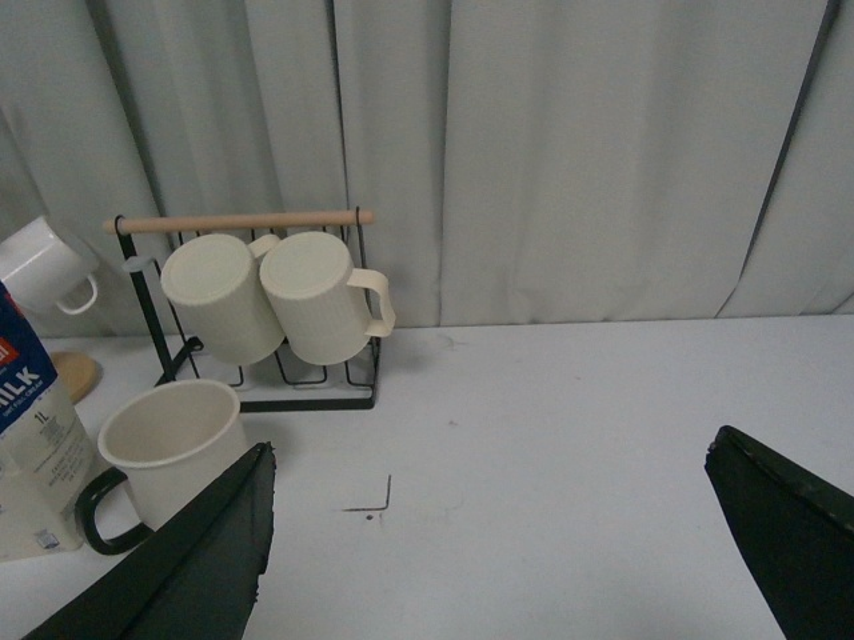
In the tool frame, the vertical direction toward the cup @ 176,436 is down.
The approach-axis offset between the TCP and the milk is 8 in.
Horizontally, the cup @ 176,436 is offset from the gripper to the left.
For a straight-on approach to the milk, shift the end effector 11 in left and 7 in down.
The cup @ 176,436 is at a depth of 17 in.
